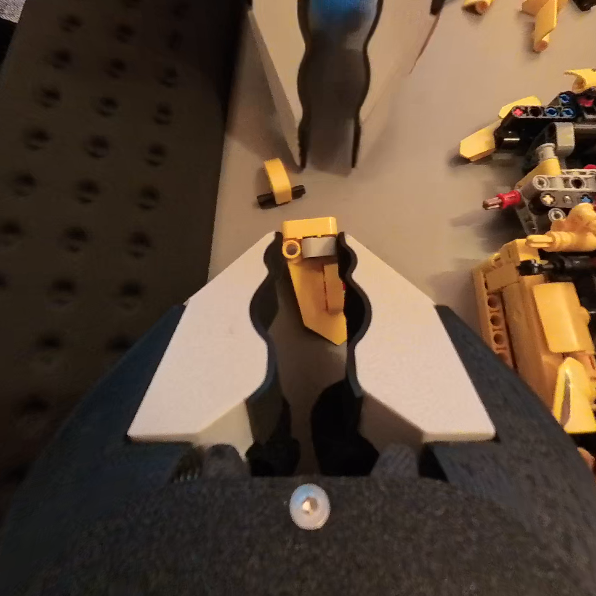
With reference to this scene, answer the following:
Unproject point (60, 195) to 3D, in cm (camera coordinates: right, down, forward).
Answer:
(-9.7, -4.3, 14.3)

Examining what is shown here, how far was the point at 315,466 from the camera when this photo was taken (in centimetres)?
14.3

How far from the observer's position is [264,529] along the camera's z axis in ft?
0.17

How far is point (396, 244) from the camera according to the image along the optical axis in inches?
6.36

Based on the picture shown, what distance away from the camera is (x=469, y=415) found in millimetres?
66

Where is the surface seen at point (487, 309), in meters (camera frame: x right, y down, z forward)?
(0.085, 0.004, 0.146)

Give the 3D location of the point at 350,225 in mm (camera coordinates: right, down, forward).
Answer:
(27, -37, 164)

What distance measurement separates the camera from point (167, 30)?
0.536 ft

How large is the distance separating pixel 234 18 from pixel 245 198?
10.7cm

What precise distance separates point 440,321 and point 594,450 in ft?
0.25

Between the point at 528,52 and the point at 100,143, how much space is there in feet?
0.78

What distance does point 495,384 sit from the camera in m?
0.07

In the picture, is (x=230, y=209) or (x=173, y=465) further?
(x=230, y=209)

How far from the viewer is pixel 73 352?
0.433 ft

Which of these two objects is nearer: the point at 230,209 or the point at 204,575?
the point at 204,575

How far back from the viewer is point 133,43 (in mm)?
160

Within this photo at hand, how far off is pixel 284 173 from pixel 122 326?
0.10m

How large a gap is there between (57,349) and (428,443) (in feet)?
0.43

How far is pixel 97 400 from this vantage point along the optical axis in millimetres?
73

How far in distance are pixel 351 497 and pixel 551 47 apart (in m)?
0.26
